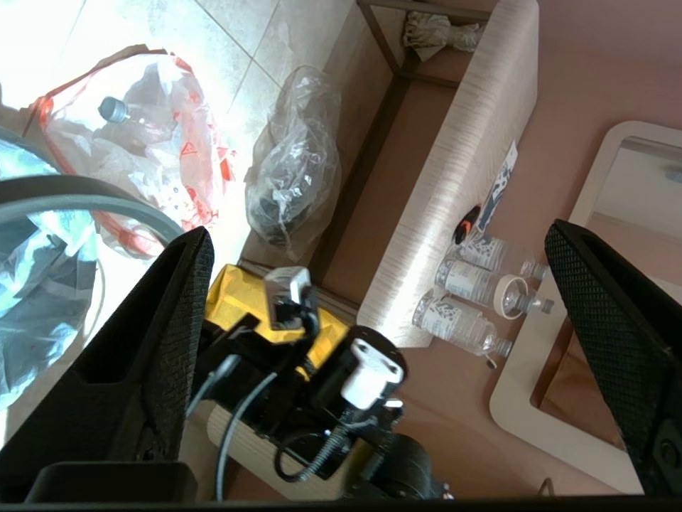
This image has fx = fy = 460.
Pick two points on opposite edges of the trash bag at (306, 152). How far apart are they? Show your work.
Actual size ≈ 35.9 cm
Endpoints: (270, 244), (333, 85)
Size in the image = √((333 − 270)² + (244 − 85)²) = 171 px
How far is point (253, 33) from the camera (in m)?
0.786
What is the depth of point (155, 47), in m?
0.649
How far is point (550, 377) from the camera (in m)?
0.969
